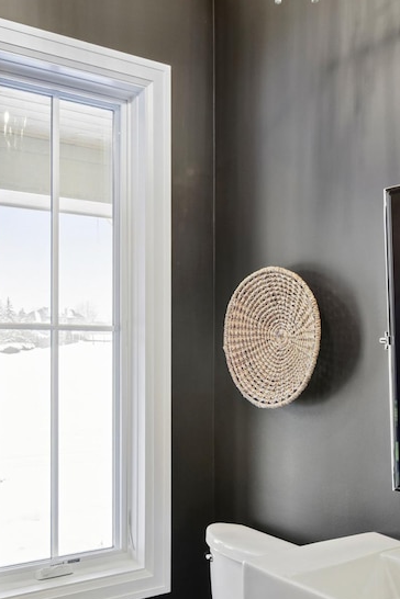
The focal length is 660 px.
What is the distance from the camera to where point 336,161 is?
78.6 inches

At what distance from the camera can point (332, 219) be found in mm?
1999

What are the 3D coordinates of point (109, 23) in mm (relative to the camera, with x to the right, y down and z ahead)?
(-298, -889, 2236)

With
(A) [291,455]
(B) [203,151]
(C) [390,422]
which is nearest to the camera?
(C) [390,422]

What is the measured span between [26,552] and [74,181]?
124cm

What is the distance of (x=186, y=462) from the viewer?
2.30 metres

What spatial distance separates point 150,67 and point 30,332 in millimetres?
985

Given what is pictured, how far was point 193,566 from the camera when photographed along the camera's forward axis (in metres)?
2.28

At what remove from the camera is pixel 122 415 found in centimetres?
225

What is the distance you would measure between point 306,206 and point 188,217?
0.47 metres

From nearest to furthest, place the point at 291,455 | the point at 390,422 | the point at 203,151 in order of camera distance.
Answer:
1. the point at 390,422
2. the point at 291,455
3. the point at 203,151

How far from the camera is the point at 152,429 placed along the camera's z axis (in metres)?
2.20

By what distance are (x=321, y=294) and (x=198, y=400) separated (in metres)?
0.63

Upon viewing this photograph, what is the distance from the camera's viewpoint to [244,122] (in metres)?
2.36

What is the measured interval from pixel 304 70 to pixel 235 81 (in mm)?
342

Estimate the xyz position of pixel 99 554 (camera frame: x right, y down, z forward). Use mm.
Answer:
(-344, 875, 2155)

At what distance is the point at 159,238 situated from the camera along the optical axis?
2285 millimetres

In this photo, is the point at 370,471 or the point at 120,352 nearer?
the point at 370,471

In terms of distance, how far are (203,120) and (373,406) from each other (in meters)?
1.23

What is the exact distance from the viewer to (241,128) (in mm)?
2371

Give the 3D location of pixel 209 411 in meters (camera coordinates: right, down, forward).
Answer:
(0.03, 0.41, 2.38)

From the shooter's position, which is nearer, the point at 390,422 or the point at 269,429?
the point at 390,422
